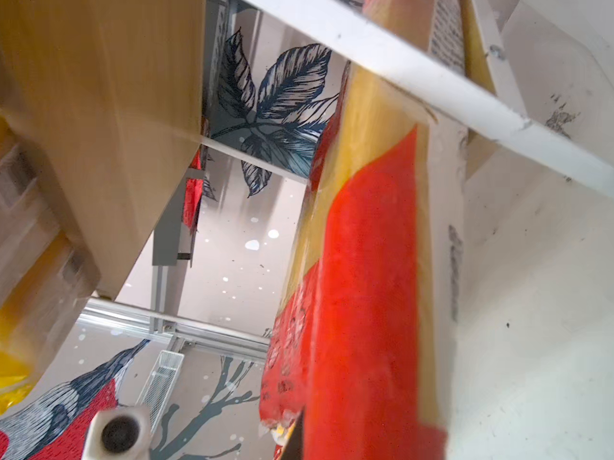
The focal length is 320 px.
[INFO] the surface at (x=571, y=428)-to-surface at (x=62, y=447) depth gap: 0.564 m
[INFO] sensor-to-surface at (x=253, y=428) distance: 0.854 m
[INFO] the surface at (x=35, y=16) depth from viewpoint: 0.135 m
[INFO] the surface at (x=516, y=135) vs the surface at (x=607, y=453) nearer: the surface at (x=516, y=135)
